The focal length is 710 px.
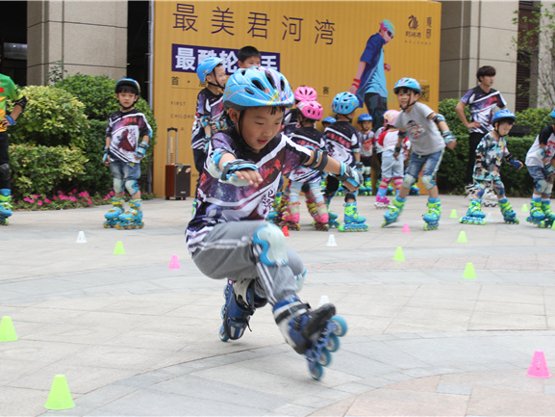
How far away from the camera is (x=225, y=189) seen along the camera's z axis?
4180mm

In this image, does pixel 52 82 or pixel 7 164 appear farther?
pixel 52 82

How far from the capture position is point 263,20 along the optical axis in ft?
55.1

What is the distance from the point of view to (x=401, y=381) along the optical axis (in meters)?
3.83

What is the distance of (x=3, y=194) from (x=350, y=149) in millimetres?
5213

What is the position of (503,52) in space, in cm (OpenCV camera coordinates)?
(669, -462, 2105)

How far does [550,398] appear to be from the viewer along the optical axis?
361 centimetres

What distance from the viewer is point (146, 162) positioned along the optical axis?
1484cm

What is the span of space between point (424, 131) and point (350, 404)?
25.7 ft

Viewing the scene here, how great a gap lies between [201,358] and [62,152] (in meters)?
9.90

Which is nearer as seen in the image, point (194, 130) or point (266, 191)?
point (266, 191)

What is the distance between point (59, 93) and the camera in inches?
535

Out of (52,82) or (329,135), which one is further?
(52,82)

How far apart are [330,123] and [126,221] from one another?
136 inches

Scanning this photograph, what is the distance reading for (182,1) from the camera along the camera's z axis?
613 inches

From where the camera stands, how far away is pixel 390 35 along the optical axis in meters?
18.5

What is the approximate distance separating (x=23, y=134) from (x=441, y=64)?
13202 mm

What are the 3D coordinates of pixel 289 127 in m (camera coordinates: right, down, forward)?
(0.17, -1.19, 10.39)

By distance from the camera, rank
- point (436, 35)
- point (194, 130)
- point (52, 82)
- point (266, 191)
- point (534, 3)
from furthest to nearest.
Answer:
point (534, 3)
point (436, 35)
point (52, 82)
point (194, 130)
point (266, 191)

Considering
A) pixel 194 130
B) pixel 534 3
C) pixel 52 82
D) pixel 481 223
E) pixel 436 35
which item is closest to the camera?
pixel 194 130

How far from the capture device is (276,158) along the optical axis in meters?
4.32

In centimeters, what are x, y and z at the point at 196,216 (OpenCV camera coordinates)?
(-49, 5, 427)

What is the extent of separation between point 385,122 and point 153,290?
11477 mm
